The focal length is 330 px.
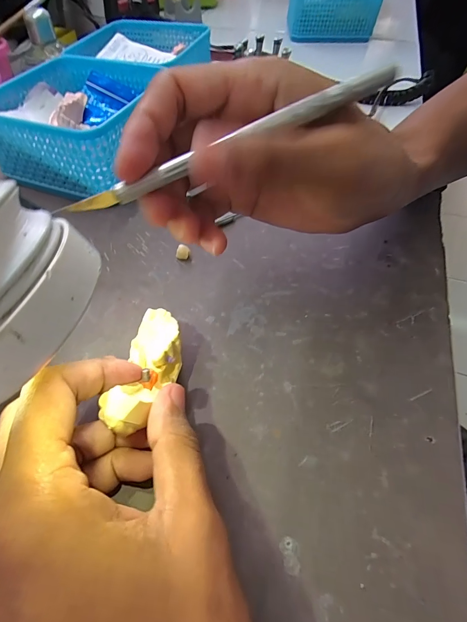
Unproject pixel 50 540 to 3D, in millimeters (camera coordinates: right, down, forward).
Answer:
(-46, 56, 80)

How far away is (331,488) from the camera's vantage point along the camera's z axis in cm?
15.6

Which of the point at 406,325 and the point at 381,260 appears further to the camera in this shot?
the point at 381,260

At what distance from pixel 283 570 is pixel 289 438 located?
0.163 ft

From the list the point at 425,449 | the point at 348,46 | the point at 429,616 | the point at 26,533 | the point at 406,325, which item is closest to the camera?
the point at 26,533

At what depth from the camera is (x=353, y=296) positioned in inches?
8.69

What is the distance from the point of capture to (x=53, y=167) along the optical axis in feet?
0.790

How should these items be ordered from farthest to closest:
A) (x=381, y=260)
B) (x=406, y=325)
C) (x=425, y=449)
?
1. (x=381, y=260)
2. (x=406, y=325)
3. (x=425, y=449)

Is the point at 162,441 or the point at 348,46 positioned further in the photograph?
the point at 348,46

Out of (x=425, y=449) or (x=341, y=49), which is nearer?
(x=425, y=449)

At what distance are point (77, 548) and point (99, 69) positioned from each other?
1.215 ft

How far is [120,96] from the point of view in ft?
0.959

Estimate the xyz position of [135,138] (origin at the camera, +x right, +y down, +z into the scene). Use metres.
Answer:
(-0.035, -0.062, 0.109)

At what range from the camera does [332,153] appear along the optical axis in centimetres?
12.0

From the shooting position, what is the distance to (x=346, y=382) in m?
0.186

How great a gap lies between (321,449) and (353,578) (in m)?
0.046

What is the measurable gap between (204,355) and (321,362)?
6.6 centimetres

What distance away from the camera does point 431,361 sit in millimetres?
197

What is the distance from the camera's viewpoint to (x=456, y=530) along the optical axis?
0.151 meters

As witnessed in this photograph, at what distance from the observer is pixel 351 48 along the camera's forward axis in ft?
1.713

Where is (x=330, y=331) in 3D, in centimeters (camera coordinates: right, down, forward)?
(5.6, 1.1, 20.4)

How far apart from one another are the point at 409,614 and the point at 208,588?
89 millimetres

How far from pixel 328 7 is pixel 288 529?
64.6 cm
